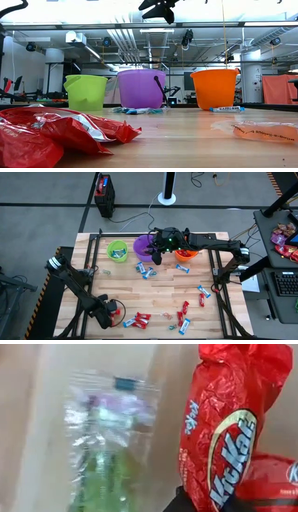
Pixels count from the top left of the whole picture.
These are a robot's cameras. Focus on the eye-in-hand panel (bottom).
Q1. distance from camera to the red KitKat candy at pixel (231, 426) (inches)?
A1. 3.1

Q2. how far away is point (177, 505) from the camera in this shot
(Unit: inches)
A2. 3.3

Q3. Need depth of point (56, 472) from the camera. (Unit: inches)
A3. 5.0

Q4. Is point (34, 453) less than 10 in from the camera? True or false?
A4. True.

